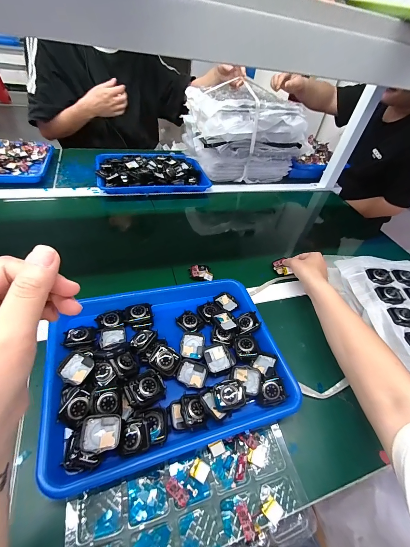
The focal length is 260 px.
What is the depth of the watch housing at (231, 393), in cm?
34.9
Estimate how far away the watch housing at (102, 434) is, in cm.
29.4
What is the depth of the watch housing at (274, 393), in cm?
35.9
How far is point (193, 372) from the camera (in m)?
0.365
